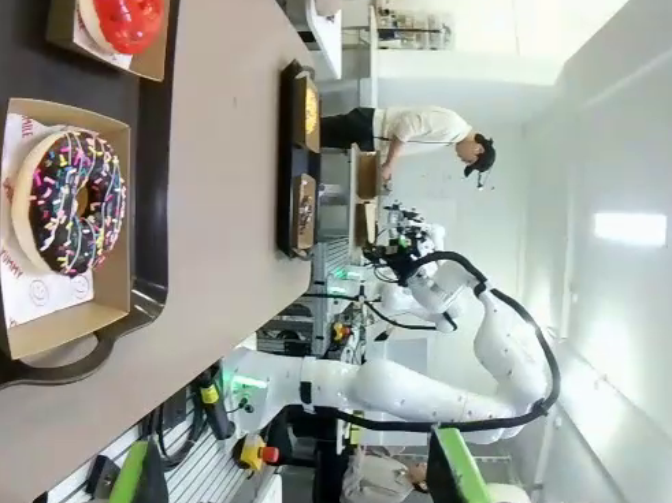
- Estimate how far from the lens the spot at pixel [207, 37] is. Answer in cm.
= 54.9
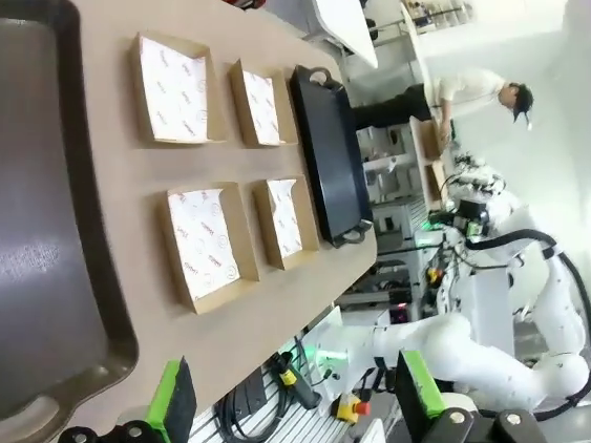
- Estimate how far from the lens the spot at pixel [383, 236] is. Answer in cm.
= 255.1
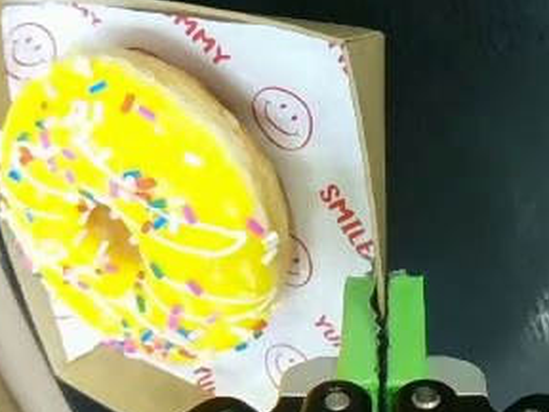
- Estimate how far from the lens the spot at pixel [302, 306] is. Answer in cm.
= 17.6
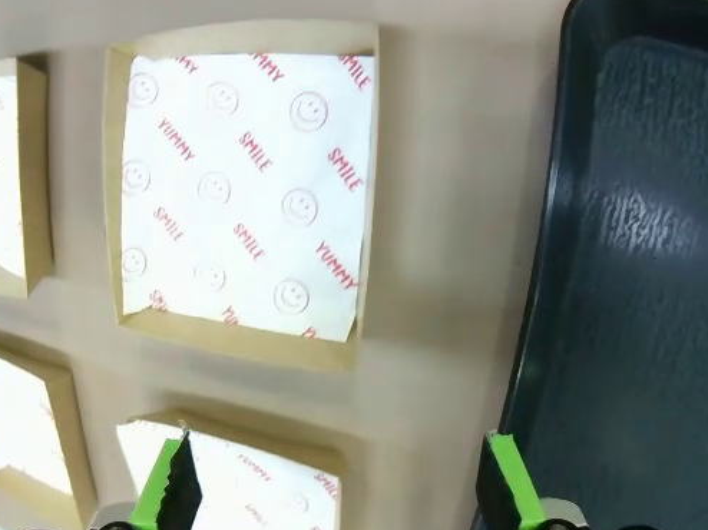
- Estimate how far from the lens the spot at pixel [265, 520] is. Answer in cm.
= 29.8
